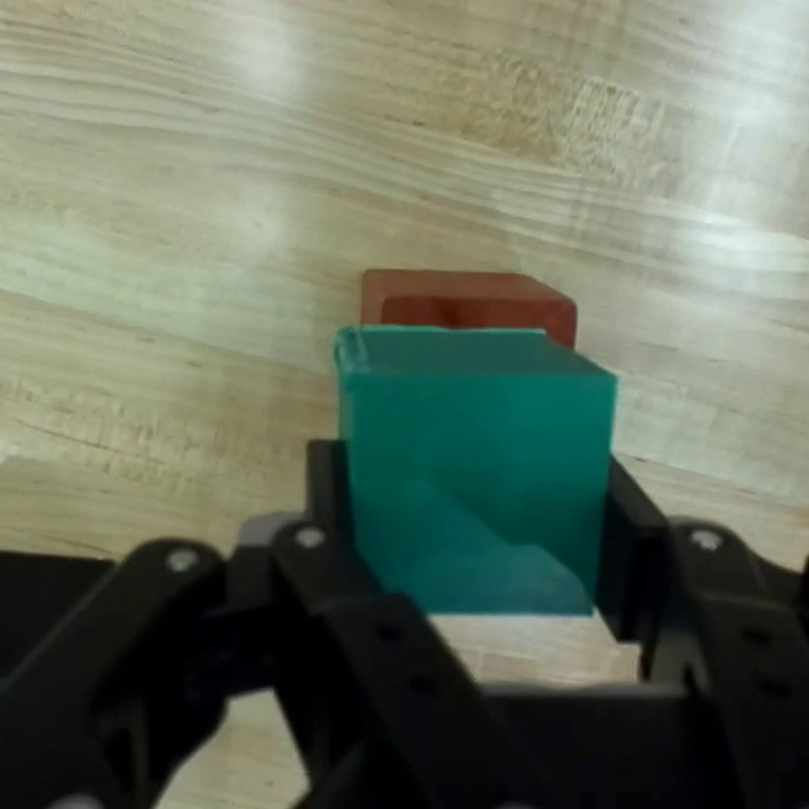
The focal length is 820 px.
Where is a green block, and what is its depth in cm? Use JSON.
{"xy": [476, 408], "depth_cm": 14.0}
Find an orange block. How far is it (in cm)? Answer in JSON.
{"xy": [407, 296], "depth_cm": 20.9}
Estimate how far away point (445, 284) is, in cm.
22.8
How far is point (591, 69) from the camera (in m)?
0.235
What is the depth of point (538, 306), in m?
0.203
